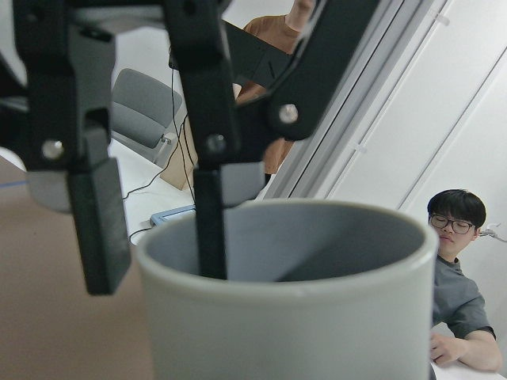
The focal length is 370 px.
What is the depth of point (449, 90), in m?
2.159
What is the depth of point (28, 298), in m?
0.409
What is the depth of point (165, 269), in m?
0.095
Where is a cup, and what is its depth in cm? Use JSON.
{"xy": [325, 297], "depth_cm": 8.3}
